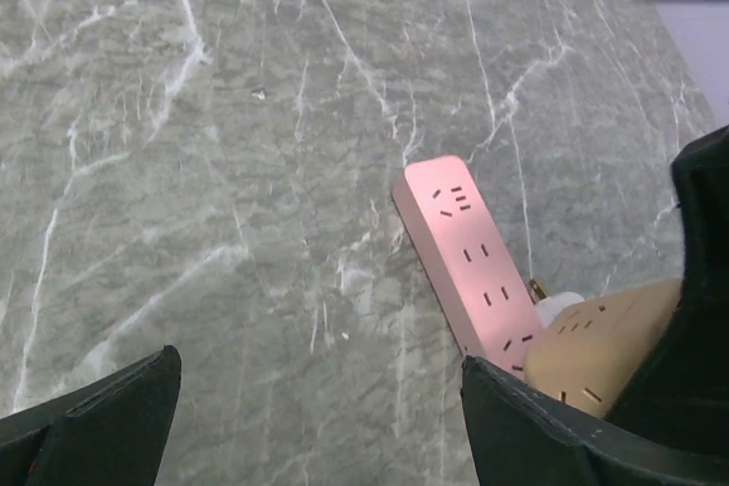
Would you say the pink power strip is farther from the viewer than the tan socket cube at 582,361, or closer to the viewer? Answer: farther
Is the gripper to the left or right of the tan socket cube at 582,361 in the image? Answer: left
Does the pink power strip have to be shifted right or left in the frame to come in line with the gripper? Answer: left
